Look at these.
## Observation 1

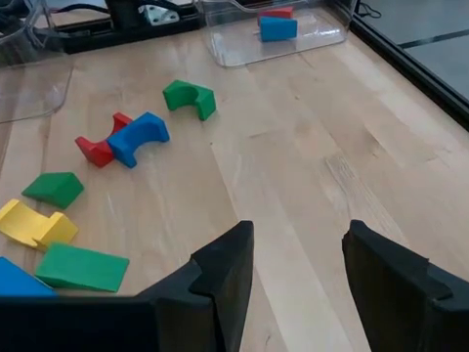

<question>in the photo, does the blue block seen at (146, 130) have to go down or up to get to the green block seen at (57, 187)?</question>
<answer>Down.</answer>
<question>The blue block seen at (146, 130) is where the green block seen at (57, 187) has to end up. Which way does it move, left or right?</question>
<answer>Right.</answer>
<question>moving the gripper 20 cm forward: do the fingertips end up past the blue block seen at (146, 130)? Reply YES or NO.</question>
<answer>NO.</answer>
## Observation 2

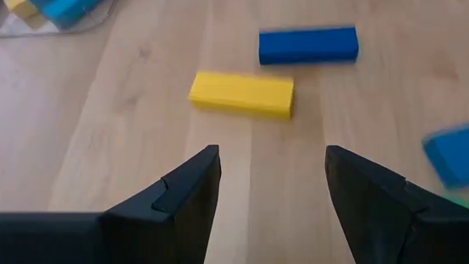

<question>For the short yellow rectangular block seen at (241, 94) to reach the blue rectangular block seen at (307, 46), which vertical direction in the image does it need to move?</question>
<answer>Up.</answer>
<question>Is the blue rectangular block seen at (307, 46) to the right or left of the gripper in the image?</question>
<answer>Right.</answer>
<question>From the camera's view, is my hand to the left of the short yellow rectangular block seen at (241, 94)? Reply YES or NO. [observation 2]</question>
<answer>NO.</answer>
